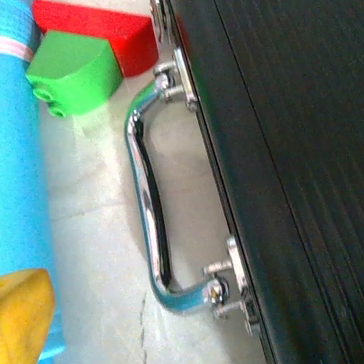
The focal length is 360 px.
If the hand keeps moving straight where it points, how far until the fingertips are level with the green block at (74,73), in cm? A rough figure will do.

about 10 cm

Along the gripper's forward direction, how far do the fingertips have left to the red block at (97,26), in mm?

about 119 mm

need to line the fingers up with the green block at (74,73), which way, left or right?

left

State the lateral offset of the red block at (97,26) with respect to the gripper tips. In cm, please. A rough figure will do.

left by 7 cm

